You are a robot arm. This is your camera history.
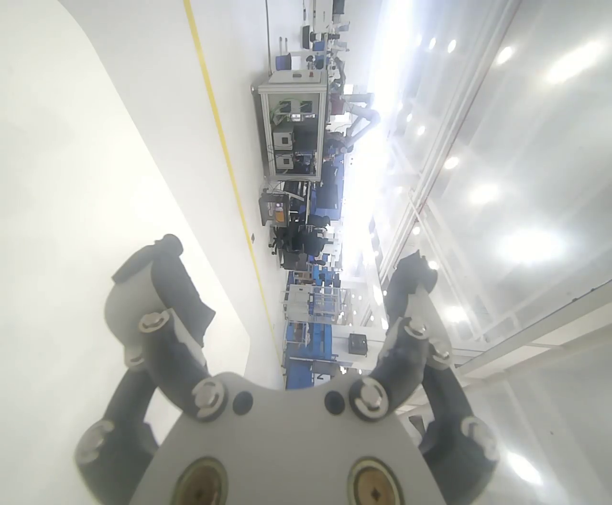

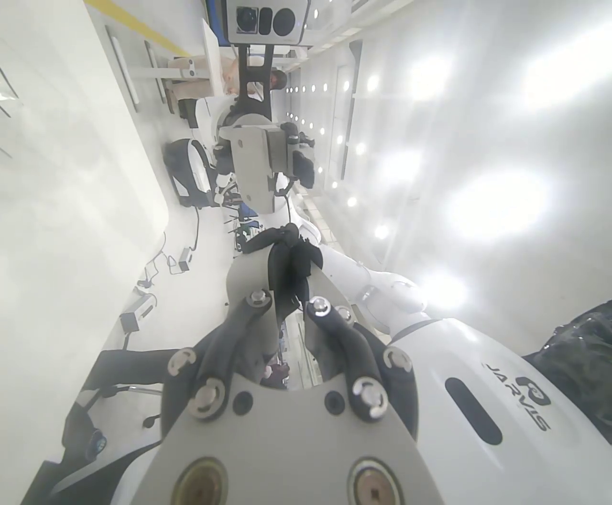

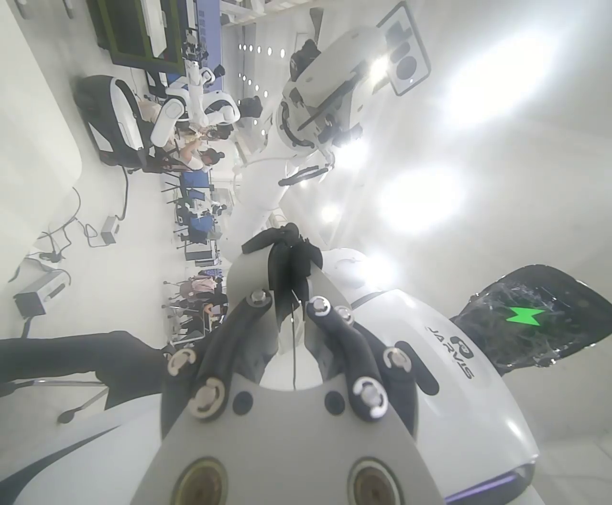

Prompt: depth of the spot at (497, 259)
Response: 3.27 m

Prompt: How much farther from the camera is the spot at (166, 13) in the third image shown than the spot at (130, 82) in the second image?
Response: 0.33 m

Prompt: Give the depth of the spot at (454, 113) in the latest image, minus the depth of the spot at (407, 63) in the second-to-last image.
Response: -0.72 m

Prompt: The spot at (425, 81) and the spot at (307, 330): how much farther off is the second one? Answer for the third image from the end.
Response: 1.77 m

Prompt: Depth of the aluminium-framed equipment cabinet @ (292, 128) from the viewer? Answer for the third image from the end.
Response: 2.95 m

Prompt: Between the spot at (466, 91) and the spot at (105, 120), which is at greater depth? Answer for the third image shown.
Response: The spot at (466, 91)

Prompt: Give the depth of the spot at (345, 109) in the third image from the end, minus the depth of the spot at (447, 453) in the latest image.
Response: 2.83 m

